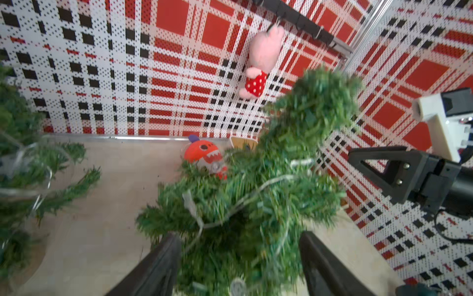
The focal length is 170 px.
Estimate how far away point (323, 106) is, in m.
0.125
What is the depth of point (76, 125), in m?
0.481
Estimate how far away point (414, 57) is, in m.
0.543
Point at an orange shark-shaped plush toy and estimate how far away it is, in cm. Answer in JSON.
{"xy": [202, 153], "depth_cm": 45.5}
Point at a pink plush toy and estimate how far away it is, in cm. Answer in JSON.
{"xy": [266, 42], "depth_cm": 44.3}
